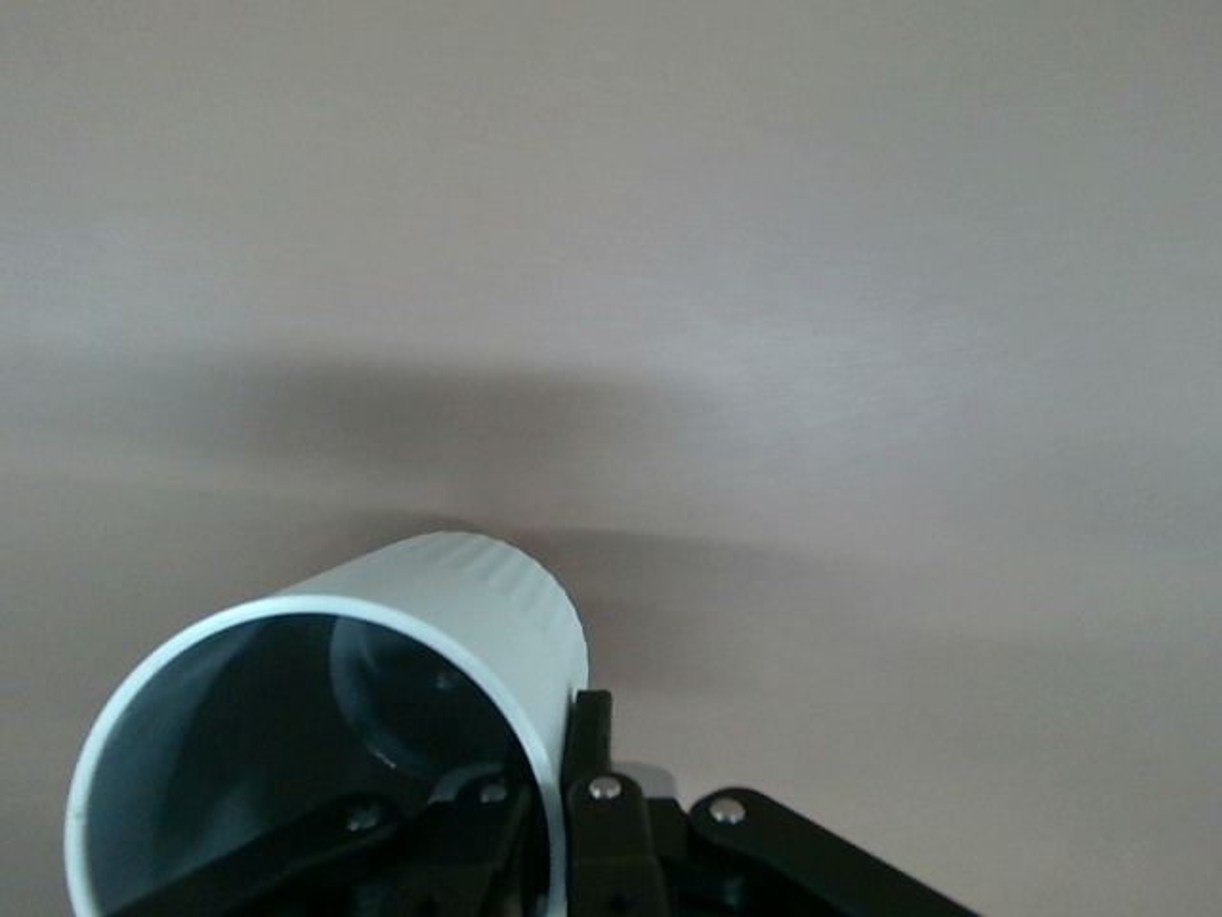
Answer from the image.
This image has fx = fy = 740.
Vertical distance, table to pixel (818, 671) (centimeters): 0.0
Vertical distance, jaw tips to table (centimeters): 8.0
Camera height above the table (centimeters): 23.6
